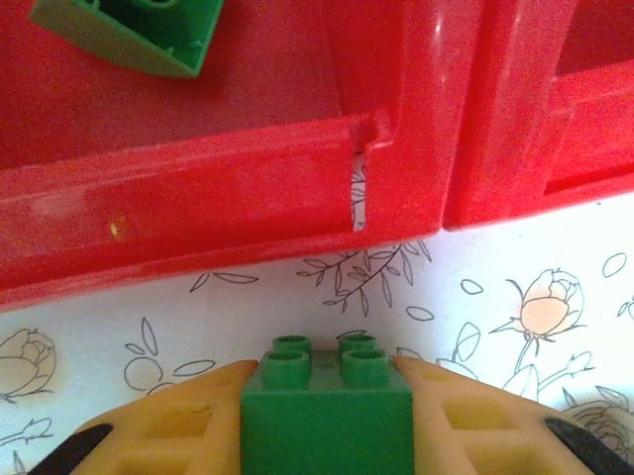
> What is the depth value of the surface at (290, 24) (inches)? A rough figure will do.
~4 inches.
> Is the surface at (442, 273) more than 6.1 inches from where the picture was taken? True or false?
False.
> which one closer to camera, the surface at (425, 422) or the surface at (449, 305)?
The surface at (425, 422).
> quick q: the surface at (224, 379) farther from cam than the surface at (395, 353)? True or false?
False.
